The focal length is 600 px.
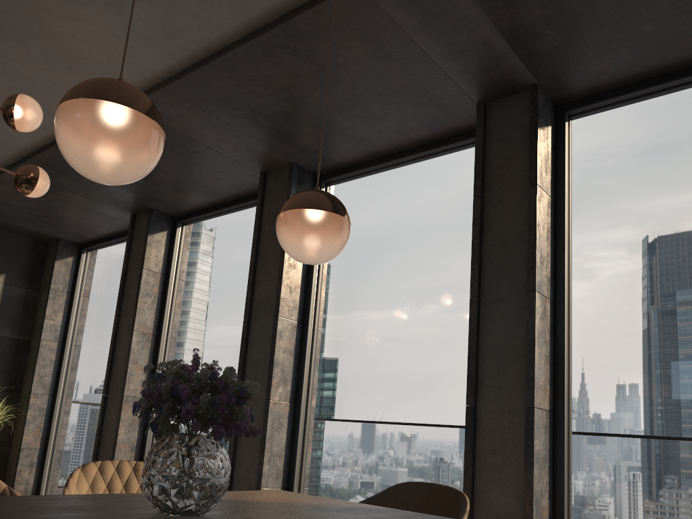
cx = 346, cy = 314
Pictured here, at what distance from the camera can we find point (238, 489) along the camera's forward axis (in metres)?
4.24

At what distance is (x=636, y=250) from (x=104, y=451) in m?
4.69

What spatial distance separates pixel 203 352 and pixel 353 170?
6.82 ft

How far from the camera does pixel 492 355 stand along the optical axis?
126 inches

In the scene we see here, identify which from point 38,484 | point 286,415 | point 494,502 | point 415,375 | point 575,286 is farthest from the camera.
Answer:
point 38,484

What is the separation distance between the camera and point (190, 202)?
553 cm

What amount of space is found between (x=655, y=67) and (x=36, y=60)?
11.5 ft

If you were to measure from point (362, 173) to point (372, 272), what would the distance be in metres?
0.81

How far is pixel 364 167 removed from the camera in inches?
174

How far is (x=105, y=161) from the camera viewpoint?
1.31 m

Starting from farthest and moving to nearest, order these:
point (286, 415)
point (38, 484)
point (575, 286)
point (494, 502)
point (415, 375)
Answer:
point (38, 484), point (286, 415), point (415, 375), point (575, 286), point (494, 502)

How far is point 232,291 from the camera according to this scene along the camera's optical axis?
5185 millimetres

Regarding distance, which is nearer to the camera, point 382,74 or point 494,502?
point 494,502

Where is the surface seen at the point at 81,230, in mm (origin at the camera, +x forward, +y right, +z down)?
(6605, -2928, -931)

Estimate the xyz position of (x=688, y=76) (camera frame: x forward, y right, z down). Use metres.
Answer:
(3.09, 1.77, -1.23)

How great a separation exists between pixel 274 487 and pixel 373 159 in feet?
8.06

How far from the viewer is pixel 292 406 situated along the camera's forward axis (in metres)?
4.36

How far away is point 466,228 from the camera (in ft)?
12.5

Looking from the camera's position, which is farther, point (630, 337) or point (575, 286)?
point (575, 286)

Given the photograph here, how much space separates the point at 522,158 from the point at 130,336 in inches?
151

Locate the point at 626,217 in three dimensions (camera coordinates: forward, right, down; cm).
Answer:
(318, 149, -51)

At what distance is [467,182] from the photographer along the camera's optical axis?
152 inches
